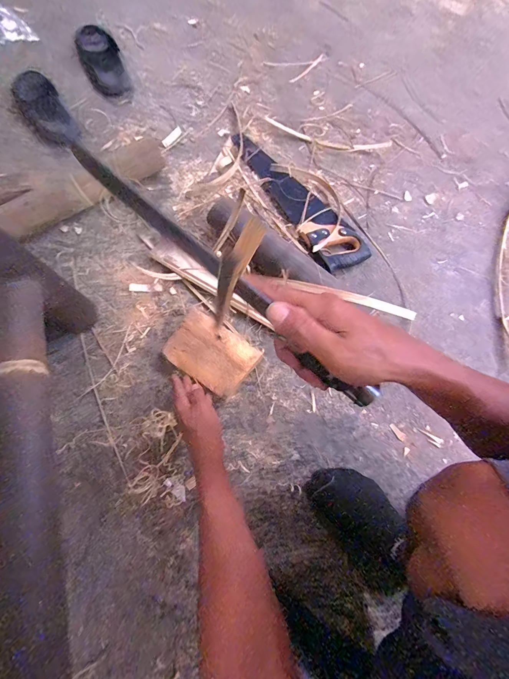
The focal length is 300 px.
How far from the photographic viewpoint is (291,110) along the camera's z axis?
786 millimetres

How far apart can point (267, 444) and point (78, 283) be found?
1.743 feet

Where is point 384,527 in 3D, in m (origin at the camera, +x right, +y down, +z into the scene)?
(0.229, 0.331, 0.521)

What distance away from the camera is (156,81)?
2.664ft

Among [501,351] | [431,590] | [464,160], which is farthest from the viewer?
[464,160]

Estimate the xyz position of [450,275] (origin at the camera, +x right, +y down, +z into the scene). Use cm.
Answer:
(44.6, -14.6, 67.3)

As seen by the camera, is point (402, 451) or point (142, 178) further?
point (142, 178)

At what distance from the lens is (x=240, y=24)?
0.899m

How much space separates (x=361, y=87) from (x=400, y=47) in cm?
20.6

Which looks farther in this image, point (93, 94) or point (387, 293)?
point (93, 94)

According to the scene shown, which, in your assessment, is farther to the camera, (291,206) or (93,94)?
(93,94)

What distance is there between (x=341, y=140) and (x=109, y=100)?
618 millimetres

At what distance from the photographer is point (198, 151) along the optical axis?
747 millimetres

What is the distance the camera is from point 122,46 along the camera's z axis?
83.4 cm

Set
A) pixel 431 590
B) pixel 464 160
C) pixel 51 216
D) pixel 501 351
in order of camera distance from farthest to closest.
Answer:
pixel 464 160 > pixel 51 216 > pixel 501 351 > pixel 431 590

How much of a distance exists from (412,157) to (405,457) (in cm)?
73.3

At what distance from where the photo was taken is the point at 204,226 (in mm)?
684

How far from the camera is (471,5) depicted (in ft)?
2.992

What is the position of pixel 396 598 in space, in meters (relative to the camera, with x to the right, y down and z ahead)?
(0.232, 0.422, 0.483)

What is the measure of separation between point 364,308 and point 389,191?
359 millimetres

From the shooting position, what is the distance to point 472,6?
914 mm

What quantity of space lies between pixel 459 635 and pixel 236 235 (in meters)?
0.763

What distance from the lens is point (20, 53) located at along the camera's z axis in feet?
2.626
